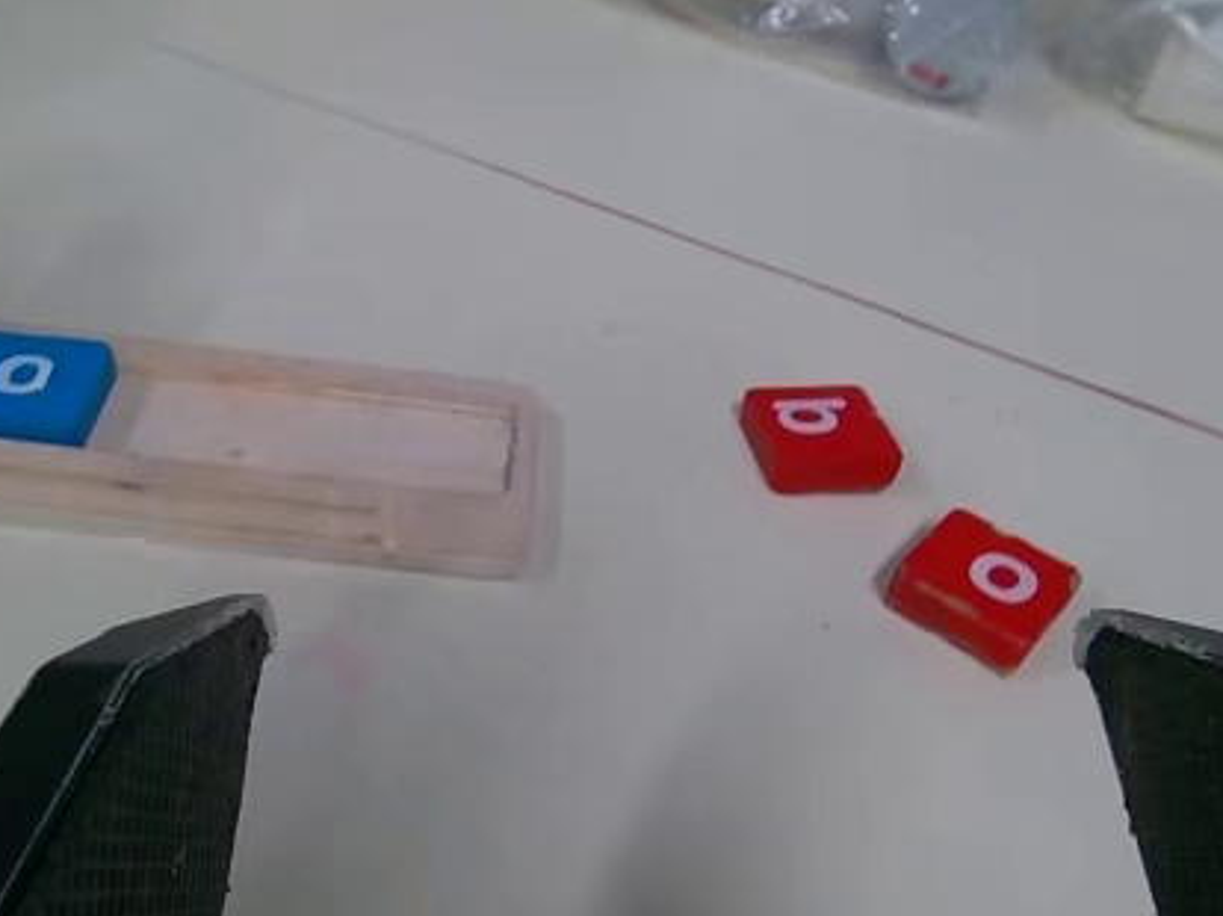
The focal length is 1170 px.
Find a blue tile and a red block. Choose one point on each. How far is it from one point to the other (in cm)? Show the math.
Blue tile: pixel (13, 385), depth ≈ 25.1 cm
Red block: pixel (979, 586), depth ≈ 24.2 cm
Gap in the image plane ≈ 20.9 cm
Depth gap = 25.1 - 24.2 = 0.9 cm
Distance = sqrt(gap in the image plane^2 + depth gap^2) = sqrt(20.9^2 + 0.9^2) = 20.9 cm
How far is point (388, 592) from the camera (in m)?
0.234
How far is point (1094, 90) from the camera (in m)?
0.480
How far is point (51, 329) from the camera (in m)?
0.281
